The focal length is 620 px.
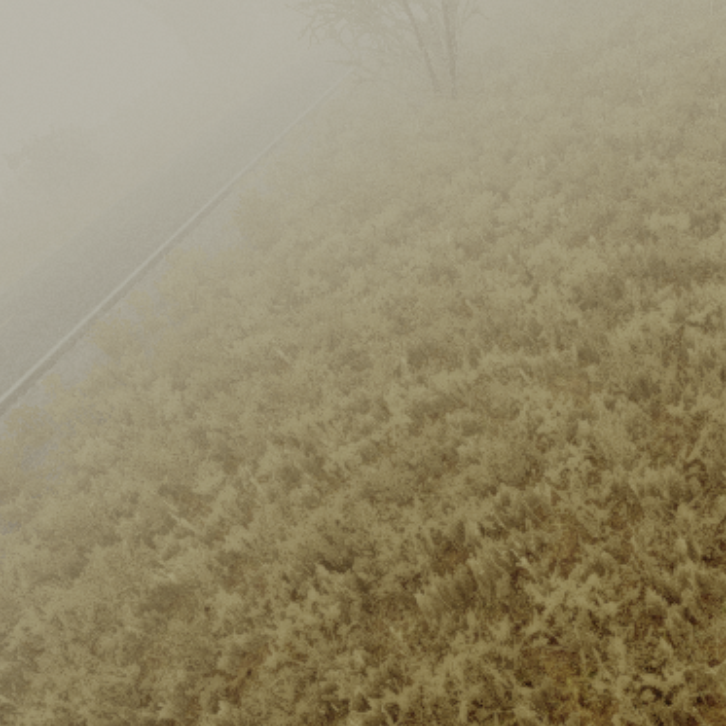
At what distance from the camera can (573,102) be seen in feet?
35.1

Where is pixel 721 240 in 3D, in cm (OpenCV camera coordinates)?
(361, -123, 596)

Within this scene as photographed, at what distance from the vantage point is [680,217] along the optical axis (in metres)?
6.20

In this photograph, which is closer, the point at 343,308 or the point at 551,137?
the point at 343,308

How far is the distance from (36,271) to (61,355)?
8.06 m

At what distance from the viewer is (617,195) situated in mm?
7834

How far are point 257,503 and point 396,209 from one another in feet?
18.7

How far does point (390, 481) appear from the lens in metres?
5.57

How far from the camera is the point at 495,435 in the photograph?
588 centimetres

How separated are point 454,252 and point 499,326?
177 centimetres

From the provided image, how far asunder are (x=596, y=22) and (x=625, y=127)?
6803 millimetres

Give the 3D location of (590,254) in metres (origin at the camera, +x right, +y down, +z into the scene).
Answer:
(2.33, -1.11, 6.15)

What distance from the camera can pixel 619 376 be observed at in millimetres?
5328

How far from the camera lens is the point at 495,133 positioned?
11204 millimetres

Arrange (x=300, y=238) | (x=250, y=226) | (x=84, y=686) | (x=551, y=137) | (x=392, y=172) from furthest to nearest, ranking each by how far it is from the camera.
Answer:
1. (x=250, y=226)
2. (x=392, y=172)
3. (x=300, y=238)
4. (x=551, y=137)
5. (x=84, y=686)

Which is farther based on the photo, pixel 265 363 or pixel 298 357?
pixel 265 363

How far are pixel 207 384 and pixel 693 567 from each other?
6486mm

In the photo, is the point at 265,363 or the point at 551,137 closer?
the point at 265,363

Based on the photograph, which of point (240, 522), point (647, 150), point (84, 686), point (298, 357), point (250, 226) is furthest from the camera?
point (250, 226)

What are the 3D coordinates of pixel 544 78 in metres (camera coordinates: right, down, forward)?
(3.56, -5.53, 11.88)

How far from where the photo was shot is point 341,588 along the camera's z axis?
4.89 m

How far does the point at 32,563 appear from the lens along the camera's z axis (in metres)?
7.16

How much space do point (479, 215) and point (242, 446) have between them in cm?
457
